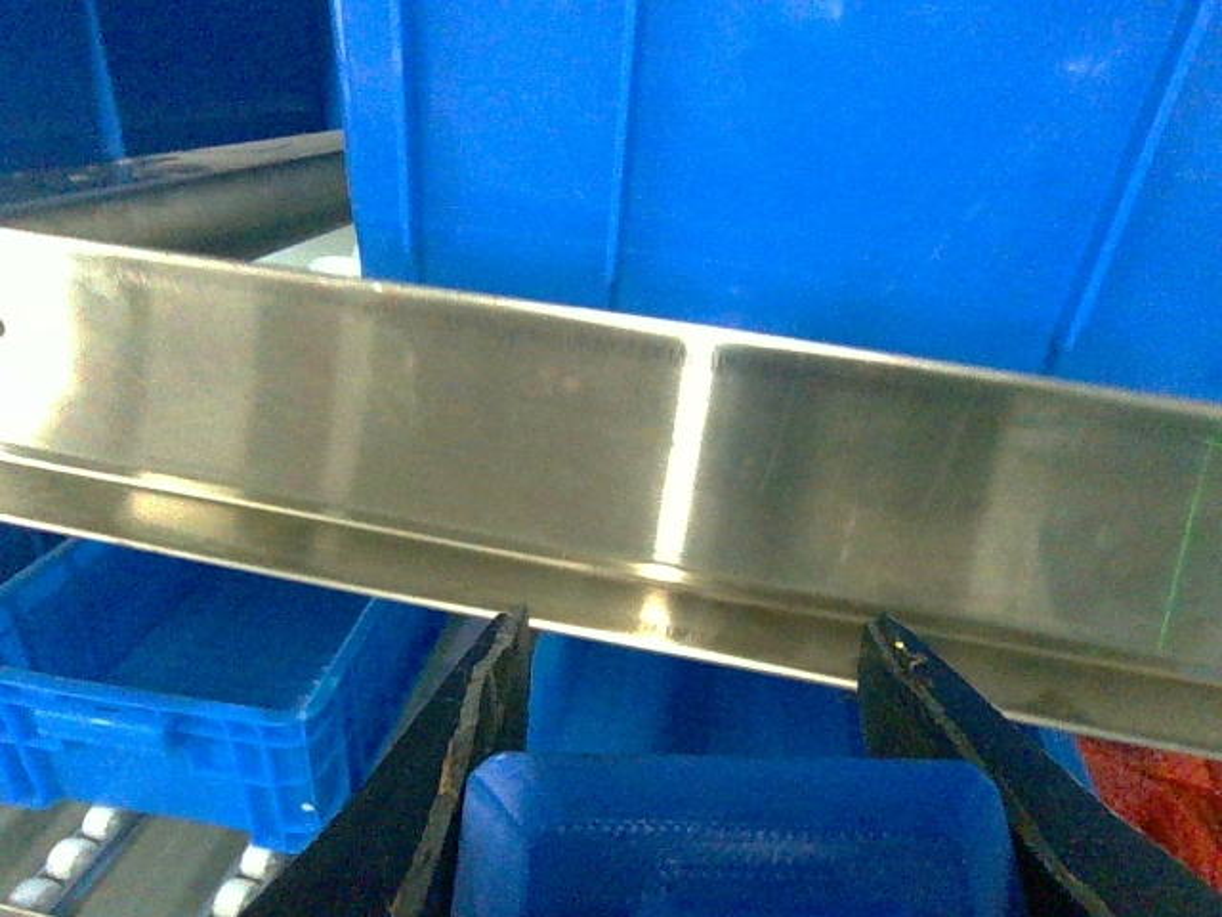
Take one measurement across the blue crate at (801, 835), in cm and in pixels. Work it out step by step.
Actual size ≈ 4.4 cm
Edges: (461, 835), (1009, 835)
Size in pixels = 1009 - 461 = 548 px
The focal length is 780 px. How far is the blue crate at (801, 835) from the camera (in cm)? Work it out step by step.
Depth = focal length × actual size / size in pixels = 780 × 4.4 / 548 = 6.3 cm
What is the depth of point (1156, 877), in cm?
6.1
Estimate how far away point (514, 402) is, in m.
0.204
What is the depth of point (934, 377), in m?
0.187
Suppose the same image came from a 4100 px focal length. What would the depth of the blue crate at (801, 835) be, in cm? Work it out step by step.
Depth = focal length × actual size / size in pixels = 4100 × 4.4 / 548 = 32.9 cm
